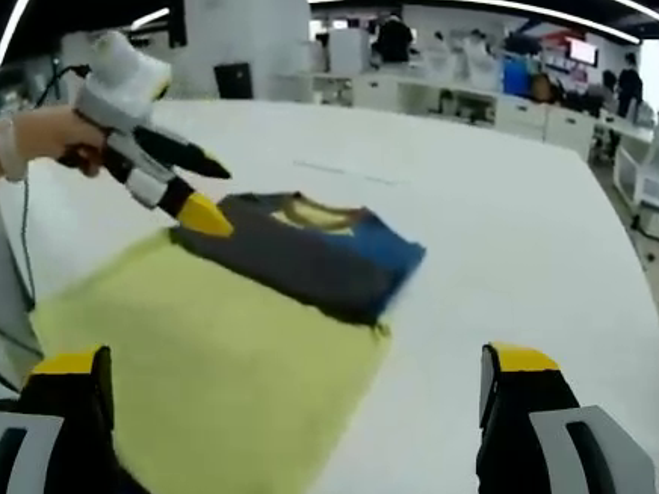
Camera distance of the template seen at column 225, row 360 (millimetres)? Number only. 274
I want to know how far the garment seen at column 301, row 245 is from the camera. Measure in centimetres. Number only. 42.1
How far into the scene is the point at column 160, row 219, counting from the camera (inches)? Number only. 19.0
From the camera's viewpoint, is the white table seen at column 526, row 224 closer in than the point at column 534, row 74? yes
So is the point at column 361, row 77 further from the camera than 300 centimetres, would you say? no
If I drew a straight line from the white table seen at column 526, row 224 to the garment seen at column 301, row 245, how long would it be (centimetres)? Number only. 37.5
